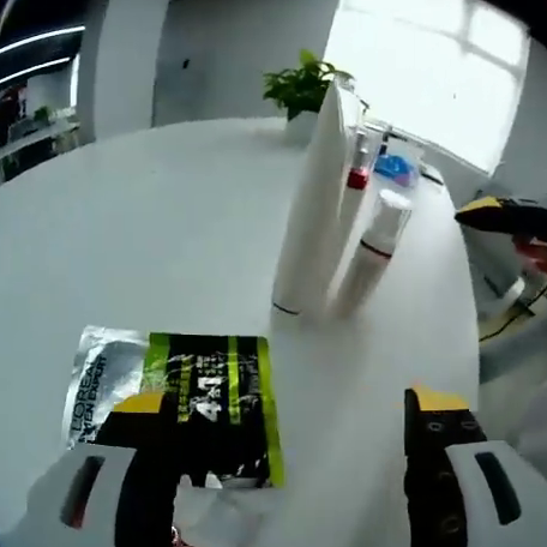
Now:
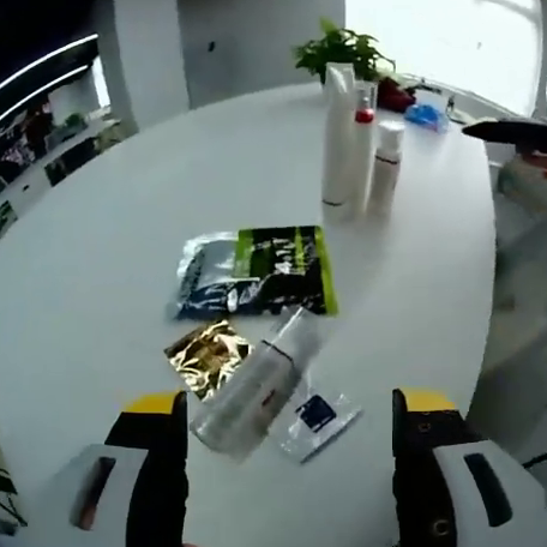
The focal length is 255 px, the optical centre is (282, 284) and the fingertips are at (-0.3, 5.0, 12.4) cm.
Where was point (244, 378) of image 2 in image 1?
out of view
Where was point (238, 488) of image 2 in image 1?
out of view
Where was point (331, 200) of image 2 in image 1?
[286, 307]
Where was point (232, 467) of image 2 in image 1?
out of view
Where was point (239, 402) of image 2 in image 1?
out of view
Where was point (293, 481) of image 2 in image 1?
out of view
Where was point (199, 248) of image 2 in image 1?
[98, 351]
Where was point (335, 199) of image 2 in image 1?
[292, 306]
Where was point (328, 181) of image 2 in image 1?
[288, 275]
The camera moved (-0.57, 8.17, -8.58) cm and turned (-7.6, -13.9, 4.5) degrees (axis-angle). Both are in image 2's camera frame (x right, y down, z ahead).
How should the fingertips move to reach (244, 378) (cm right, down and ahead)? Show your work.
Match in image 1: out of view, so can't triangulate
Depth ≈ 15.7 cm
Right of the camera ≈ -2.5 cm
Down from the camera ≈ 6.1 cm
Offset = (right, down, depth) - fingertips = (-2.5, 6.1, 15.7) - (-0.3, 5.0, 12.4) = (-2.2, 1.1, 3.3) cm
Between the fingers? no
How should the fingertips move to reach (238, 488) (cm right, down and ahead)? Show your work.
Match in image 1: out of view, so can't triangulate
Depth ≈ 13.3 cm
Right of the camera ≈ -3.1 cm
Down from the camera ≈ 14.2 cm
Offset = (right, down, depth) - fingertips = (-3.1, 14.2, 13.3) - (-0.3, 5.0, 12.4) = (-2.8, 9.2, 0.9) cm
Between the fingers? no
